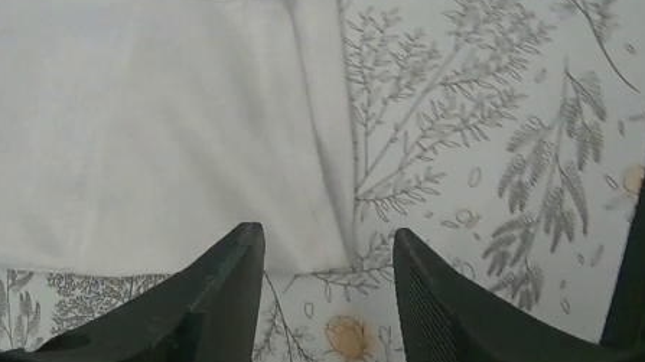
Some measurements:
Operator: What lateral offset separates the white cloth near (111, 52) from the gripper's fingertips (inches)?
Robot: My estimate is 3.9 in to the left.
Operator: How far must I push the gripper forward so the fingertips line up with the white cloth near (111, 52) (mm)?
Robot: It's 122 mm.
